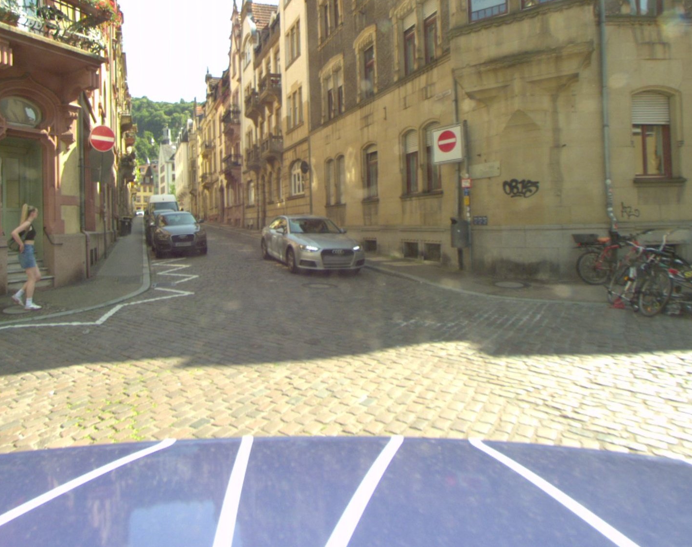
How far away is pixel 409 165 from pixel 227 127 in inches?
950

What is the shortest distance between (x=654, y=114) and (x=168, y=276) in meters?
11.7

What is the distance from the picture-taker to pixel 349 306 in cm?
820

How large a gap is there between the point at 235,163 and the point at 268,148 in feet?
29.4

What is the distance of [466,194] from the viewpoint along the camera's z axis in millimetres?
10993

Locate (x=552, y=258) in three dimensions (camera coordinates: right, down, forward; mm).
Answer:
(3972, -365, 10103)

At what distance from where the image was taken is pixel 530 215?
10.2m

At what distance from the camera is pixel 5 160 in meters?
7.97

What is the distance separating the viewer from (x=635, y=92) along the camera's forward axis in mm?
10339

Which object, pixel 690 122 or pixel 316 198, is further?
pixel 316 198

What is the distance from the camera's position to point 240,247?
1861 centimetres

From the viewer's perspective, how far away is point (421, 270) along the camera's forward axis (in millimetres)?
12748

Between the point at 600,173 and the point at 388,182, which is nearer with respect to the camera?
the point at 600,173

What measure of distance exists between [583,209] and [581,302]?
210 centimetres

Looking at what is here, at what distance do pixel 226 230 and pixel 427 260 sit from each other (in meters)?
21.6

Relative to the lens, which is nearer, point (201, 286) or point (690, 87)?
point (201, 286)

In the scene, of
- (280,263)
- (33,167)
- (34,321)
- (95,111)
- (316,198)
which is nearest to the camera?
(34,321)

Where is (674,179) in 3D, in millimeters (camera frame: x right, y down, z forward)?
(6732, -2082, 11000)

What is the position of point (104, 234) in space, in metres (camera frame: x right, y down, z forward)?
(-8.88, -1.33, 14.76)

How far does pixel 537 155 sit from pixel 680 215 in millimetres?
3295

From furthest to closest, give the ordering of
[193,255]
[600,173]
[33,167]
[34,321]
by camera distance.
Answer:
[193,255] → [600,173] → [33,167] → [34,321]

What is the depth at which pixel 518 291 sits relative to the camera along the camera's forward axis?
33.4ft

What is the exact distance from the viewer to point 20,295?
666cm
